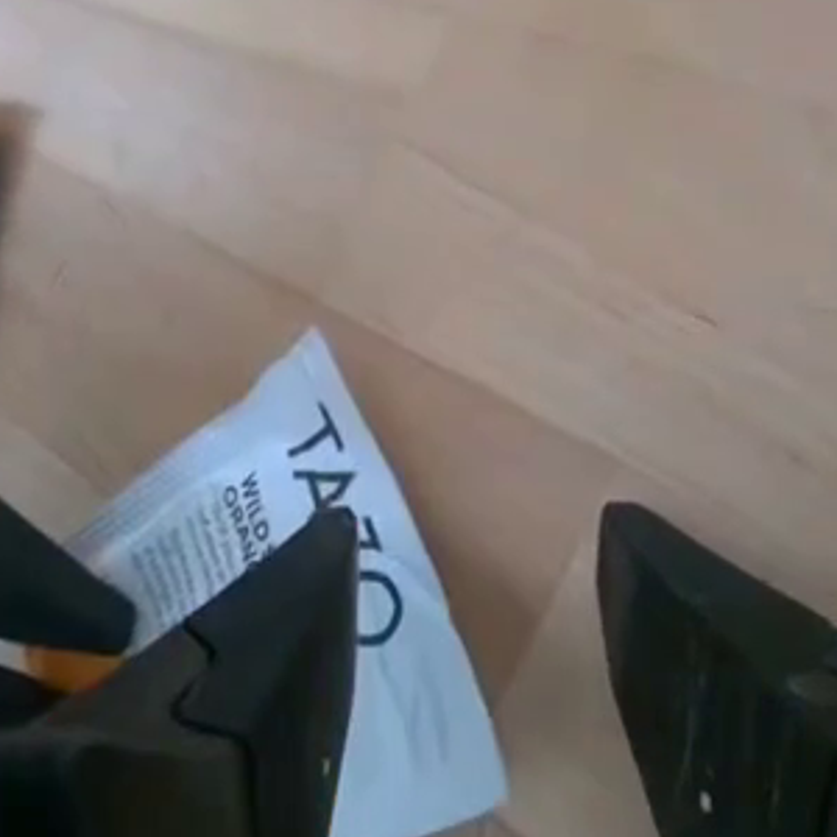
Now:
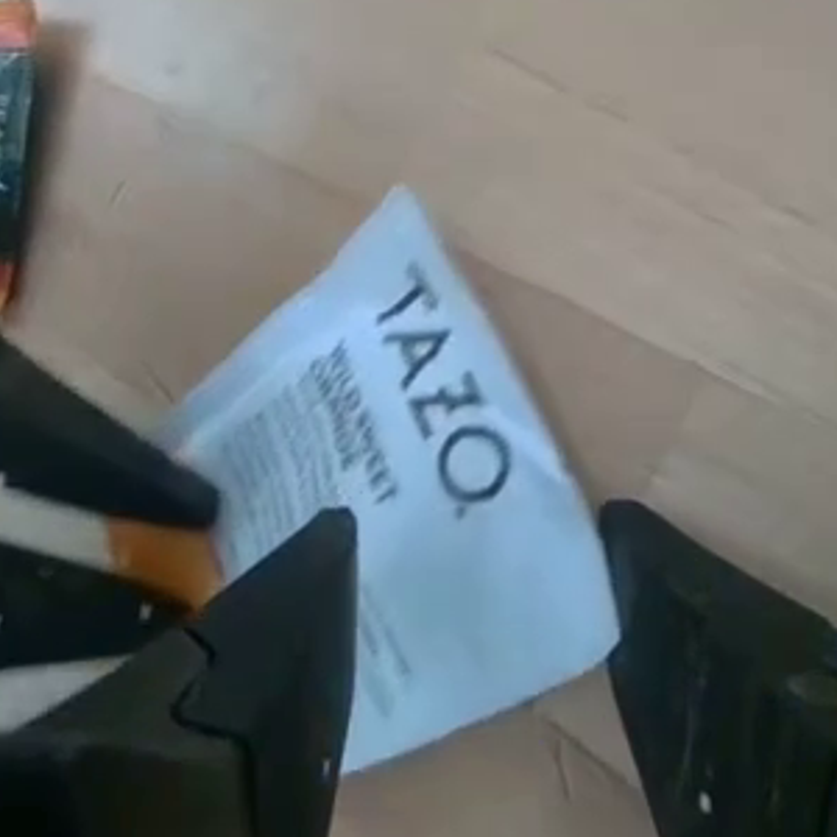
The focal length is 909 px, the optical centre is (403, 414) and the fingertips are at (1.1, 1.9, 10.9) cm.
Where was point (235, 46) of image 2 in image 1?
[178, 137]
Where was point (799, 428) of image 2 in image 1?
[702, 519]
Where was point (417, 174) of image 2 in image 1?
[346, 269]
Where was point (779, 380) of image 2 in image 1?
[684, 473]
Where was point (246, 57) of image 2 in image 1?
[188, 148]
